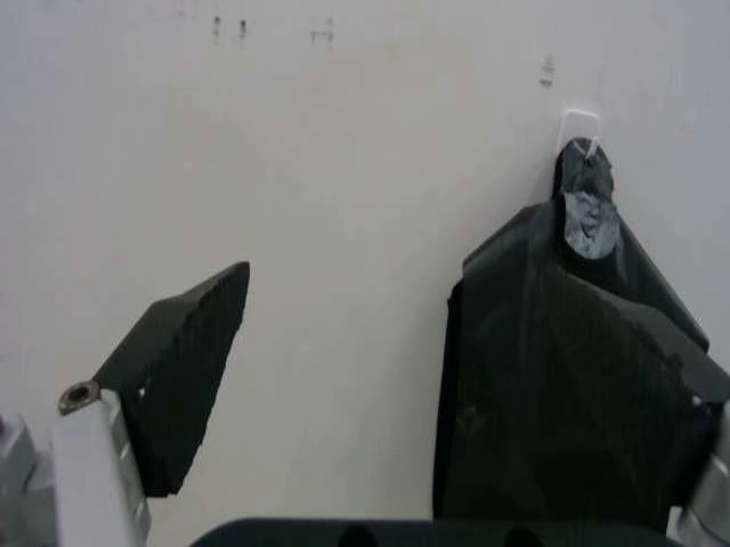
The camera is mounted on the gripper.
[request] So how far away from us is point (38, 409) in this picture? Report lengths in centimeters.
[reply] 48.7 centimetres
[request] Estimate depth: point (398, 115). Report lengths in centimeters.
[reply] 46.0 centimetres
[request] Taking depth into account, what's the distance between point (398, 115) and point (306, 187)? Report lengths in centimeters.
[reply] 13.3 centimetres
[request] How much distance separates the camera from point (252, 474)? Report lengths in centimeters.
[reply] 51.8 centimetres
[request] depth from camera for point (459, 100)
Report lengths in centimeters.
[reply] 46.1 centimetres
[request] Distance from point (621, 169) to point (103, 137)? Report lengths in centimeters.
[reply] 65.5 centimetres
